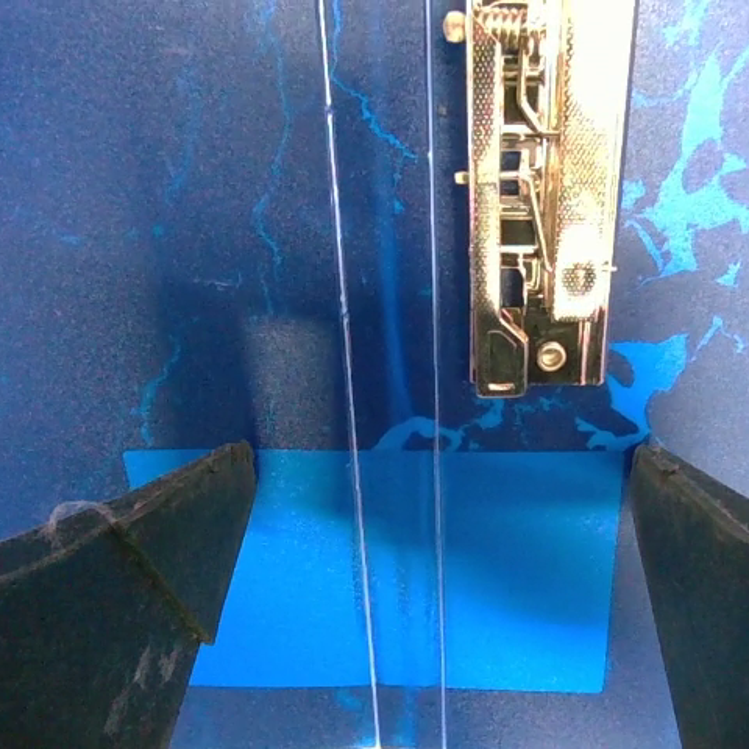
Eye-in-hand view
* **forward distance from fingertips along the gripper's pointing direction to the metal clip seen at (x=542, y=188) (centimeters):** 2.4
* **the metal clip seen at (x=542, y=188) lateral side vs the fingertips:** right
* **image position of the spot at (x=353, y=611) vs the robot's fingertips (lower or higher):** lower
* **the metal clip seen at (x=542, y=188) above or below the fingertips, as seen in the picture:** above
